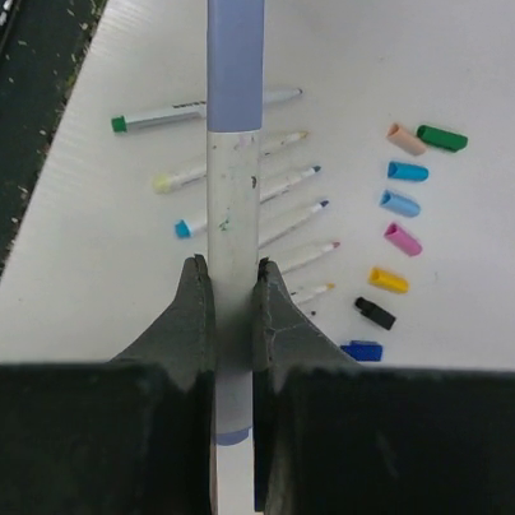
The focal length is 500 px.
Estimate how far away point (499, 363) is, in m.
0.43
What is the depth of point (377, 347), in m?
0.38
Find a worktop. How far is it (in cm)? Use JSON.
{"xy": [474, 19], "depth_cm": 39.2}
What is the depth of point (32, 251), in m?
0.30
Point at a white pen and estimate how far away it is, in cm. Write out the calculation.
Position in the image: (231, 190)
Endpoints: (207, 210), (258, 210)
Size in pixels = 258 - 207 = 51 px
Real size ≈ 1.2 cm
Distance from the camera = focal length * real size / size in pixels = 500 * 1.2 / 51 = 11.8 cm
